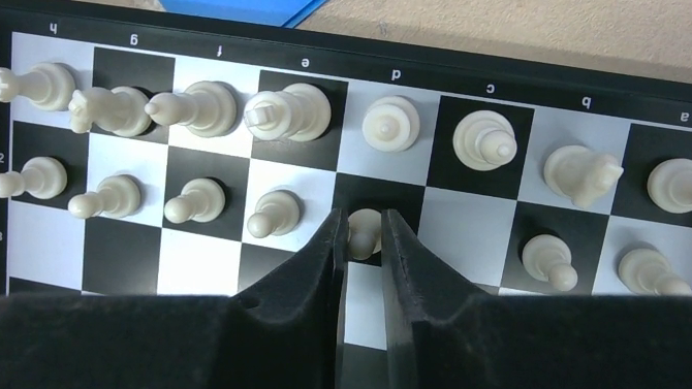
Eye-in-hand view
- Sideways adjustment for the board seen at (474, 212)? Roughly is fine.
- Laterally, the board seen at (474, 212) lies away from the gripper tips by 4 cm to the right.
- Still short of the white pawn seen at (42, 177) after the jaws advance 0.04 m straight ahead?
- nope
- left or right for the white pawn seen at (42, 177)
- Aligning the TCP with the white pawn seen at (42, 177) requires a shift to the left.
